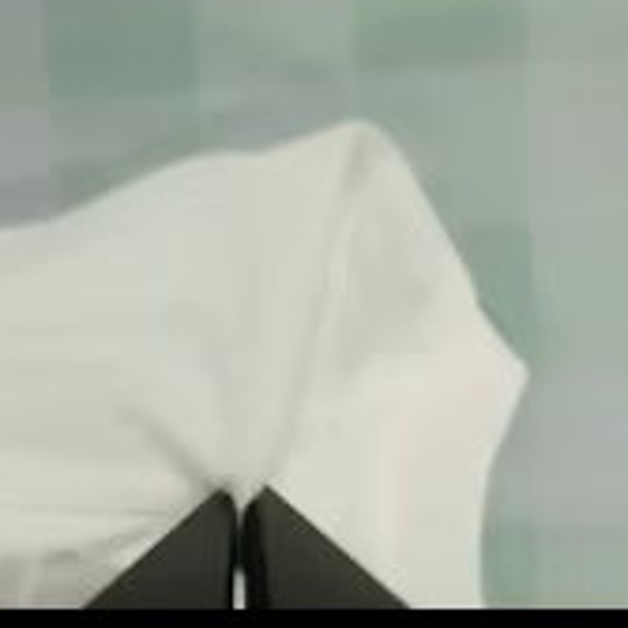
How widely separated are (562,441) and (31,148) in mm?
159

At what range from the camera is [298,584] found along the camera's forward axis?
139 millimetres

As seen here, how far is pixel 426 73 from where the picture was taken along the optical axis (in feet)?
0.722

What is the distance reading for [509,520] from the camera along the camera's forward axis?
0.229 m

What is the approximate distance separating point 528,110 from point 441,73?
0.076 ft

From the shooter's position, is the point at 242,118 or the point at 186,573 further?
the point at 242,118

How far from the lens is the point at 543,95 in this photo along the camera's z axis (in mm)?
219

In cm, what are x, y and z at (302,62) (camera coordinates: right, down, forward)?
(-0.3, -6.4, 22.3)

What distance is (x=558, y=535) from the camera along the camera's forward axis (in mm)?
229

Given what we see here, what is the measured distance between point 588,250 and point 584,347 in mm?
24

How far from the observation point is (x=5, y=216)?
23.0 centimetres

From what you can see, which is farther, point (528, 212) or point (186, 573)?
point (528, 212)

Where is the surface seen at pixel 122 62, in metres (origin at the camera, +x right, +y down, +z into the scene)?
(-0.050, -0.066, 0.224)

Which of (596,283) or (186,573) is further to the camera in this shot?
(596,283)

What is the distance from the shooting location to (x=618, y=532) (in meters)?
0.227

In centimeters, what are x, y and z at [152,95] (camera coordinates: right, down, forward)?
(-4.2, -5.7, 22.4)

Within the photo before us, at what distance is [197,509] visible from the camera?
6.87 inches

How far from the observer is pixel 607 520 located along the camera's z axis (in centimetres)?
22.7

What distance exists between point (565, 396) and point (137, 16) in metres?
0.147

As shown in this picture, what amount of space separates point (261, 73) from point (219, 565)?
13.0cm

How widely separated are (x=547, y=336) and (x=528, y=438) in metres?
0.027
